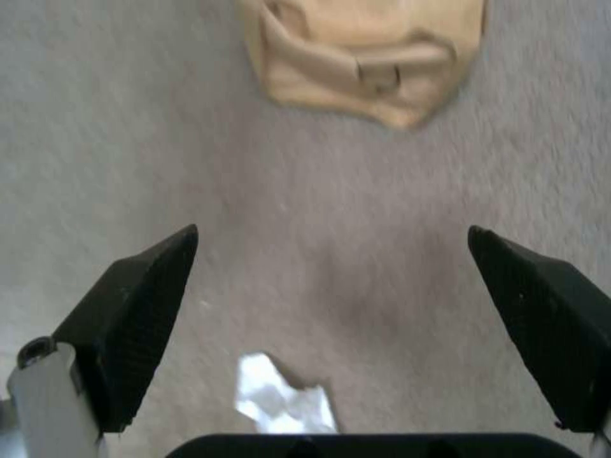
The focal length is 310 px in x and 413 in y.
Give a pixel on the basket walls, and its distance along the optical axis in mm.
not visible
Give the pixel coordinates of a white tissue.
(x=284, y=401)
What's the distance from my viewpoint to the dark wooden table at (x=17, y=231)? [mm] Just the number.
not in the image
